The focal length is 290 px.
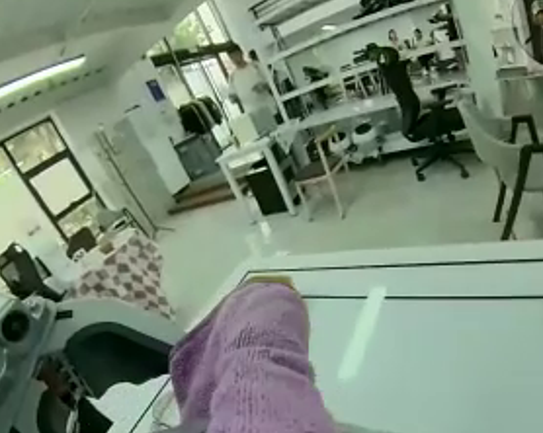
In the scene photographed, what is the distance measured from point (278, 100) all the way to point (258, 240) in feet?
6.237

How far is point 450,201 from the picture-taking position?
7.724ft

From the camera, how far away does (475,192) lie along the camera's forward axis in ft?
7.588

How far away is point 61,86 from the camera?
476.4 cm

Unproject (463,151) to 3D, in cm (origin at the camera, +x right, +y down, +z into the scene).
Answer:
(207.1, -76.9, 293.2)

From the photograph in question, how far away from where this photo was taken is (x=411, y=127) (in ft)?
9.214

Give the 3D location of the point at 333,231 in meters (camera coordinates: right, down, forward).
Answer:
(0.573, 0.129, 2.727)

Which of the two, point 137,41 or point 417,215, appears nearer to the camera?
point 417,215

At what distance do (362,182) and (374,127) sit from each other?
809mm

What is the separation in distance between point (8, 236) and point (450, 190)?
6.320 m

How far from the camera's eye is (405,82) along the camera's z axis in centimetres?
272.0

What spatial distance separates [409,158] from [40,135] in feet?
19.804

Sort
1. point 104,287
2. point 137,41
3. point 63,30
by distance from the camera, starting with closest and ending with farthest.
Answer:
point 104,287, point 63,30, point 137,41

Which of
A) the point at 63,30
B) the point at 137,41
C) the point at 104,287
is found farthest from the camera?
the point at 137,41

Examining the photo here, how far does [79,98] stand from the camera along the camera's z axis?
5012mm

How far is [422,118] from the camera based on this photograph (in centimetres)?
281.0

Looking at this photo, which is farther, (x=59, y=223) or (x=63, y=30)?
(x=59, y=223)

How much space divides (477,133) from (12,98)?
621.0 cm

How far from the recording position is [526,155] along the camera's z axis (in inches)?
43.31

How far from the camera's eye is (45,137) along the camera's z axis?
4.679m

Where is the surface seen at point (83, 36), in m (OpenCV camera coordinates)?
(-2.377, -2.441, 3.250)

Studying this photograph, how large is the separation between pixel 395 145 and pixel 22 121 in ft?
19.413

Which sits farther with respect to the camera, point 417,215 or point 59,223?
point 59,223
